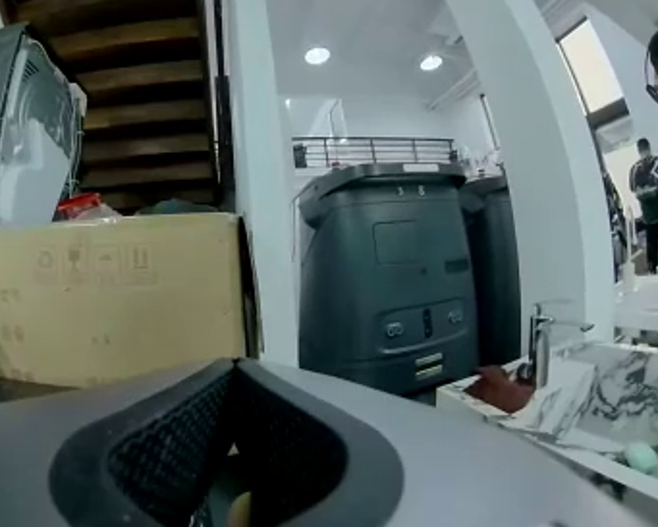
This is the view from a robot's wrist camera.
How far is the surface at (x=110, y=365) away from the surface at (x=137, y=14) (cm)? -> Straight line: 179.8 cm.
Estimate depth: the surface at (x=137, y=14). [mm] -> Depth: 1009 mm.
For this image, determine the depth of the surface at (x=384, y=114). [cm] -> The surface at (x=384, y=114) sits about 609.7 cm away.
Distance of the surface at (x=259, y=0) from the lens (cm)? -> Depth: 66.7 cm.
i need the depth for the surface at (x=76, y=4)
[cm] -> It's about 76.1 cm away.
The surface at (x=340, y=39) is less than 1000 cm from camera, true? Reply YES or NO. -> YES
